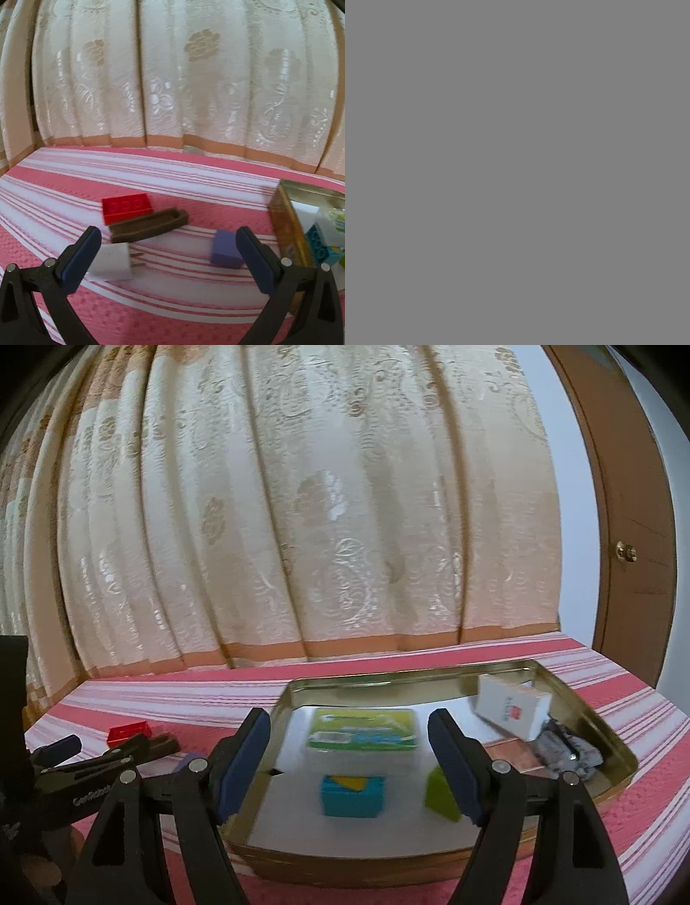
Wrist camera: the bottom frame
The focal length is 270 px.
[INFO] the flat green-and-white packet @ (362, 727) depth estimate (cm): 17.5
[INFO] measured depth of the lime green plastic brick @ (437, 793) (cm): 15.0
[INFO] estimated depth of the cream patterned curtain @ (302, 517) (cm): 36.9
